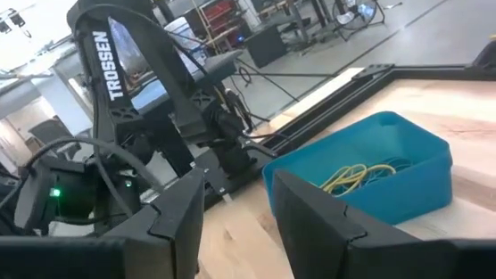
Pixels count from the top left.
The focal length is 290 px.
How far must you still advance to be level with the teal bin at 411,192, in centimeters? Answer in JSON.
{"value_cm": 14.9}

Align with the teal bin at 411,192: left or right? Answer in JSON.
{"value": "right"}

